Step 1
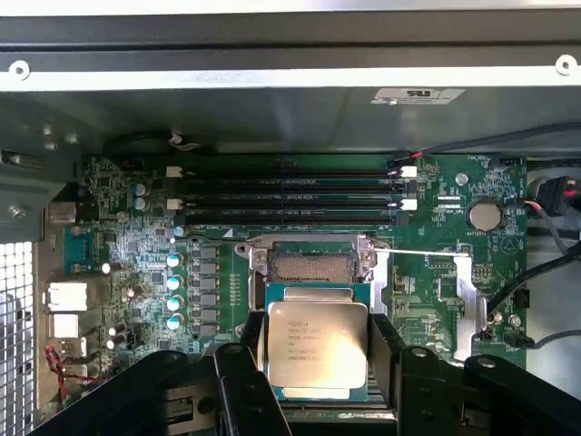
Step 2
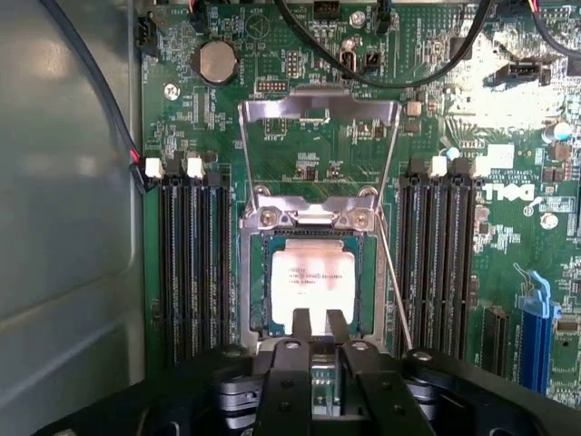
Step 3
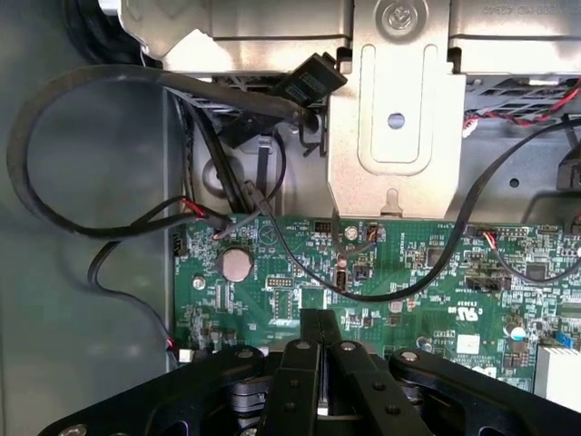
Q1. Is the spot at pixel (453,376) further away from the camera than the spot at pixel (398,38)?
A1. no

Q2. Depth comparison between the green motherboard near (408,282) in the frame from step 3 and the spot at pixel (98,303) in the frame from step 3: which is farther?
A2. the green motherboard near (408,282) in the frame from step 3

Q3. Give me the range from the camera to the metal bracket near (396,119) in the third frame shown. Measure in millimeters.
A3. 133mm

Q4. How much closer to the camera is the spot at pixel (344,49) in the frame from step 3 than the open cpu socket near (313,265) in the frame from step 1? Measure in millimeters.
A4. 105mm

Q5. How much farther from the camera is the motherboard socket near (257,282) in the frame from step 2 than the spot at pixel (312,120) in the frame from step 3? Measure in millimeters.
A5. 37mm

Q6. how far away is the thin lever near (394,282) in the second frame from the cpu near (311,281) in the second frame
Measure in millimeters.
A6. 44mm

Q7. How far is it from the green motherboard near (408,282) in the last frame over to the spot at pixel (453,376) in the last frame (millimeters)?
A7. 132mm

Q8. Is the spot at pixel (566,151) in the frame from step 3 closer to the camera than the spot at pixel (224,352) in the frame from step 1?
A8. no

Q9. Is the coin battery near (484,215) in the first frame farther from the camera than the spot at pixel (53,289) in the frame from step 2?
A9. yes

